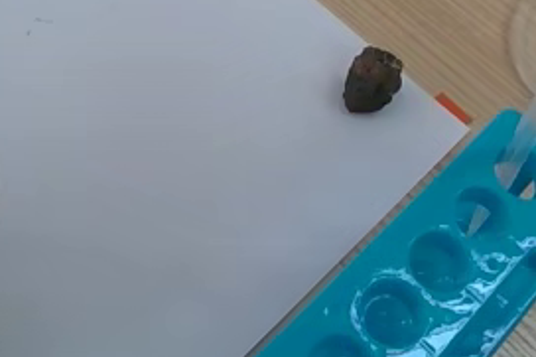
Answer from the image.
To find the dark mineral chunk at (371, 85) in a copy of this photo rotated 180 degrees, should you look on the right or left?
left
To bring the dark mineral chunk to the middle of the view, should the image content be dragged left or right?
left
